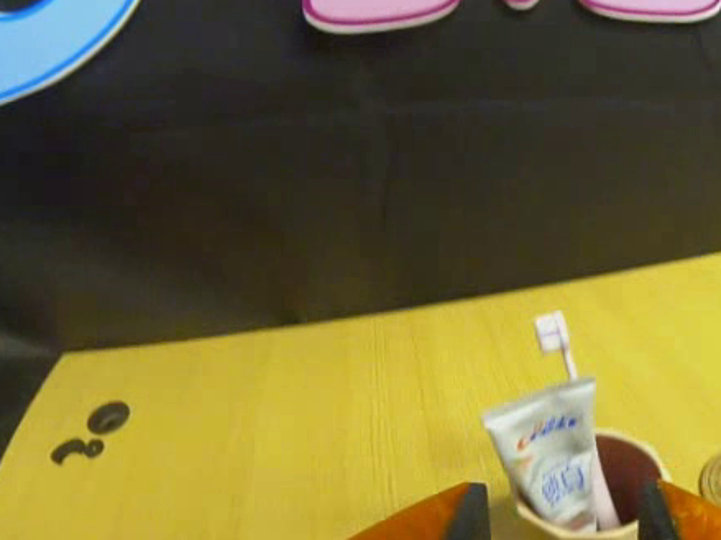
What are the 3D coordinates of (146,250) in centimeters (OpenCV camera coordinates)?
(-21.5, -2.0, 49.0)

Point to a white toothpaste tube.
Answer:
(546, 455)

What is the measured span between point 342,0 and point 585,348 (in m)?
0.392

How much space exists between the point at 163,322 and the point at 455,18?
1.439ft

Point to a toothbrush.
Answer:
(557, 343)

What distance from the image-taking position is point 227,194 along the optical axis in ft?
1.502

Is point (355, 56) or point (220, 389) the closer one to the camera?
point (355, 56)

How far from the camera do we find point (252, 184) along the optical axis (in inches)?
17.82

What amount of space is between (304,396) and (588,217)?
0.332 metres

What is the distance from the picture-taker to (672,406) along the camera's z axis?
0.342 metres

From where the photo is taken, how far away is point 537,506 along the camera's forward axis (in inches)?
8.19

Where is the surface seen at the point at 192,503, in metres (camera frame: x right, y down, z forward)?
(-0.146, 0.191, 0.354)

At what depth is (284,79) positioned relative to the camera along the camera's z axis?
395mm

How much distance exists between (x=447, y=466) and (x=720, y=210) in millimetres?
427

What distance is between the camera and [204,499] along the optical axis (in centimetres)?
35.6

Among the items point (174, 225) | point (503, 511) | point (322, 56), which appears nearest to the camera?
point (503, 511)

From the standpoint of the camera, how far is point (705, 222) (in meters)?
0.480

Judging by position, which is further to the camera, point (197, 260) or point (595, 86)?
point (197, 260)

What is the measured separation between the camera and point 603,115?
0.411m
